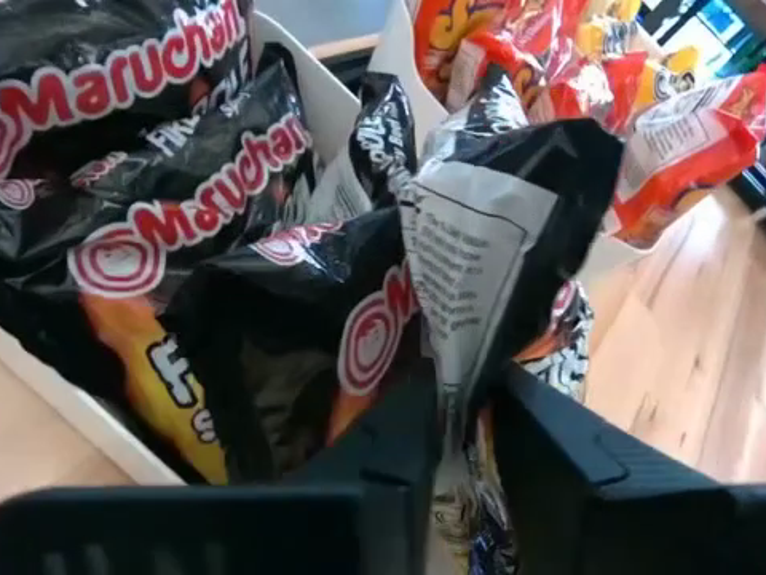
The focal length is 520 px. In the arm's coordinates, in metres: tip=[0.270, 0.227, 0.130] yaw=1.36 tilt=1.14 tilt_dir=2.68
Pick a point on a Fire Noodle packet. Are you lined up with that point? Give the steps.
Fire Noodle packet: at (39, 98)
Spot straight below the gripper: (463, 382)
Error right in the picture ≈ -0.102 m
Error up in the picture ≈ 0.053 m
Picture right, in the arm's axes = (cos(yaw), sin(yaw)) = (cos(1.36), sin(1.36)) = (0.209, 0.978)
Picture up, in the arm's axes = (-sin(yaw), cos(yaw)) = (-0.978, 0.209)
Move = error right × picture right + error up × picture up = -0.102 × (0.209, 0.978) + 0.053 × (-0.978, 0.209) = (-0.073, -0.089) m
Target = tip + move = (0.270, 0.227) + (-0.073, -0.089) = (0.197, 0.138) m
Length of the move = √((-0.073)² + (-0.089)²) = 0.115 m
Lined up (within 0.02 m)? 0.115 ≥ 0.02, so no
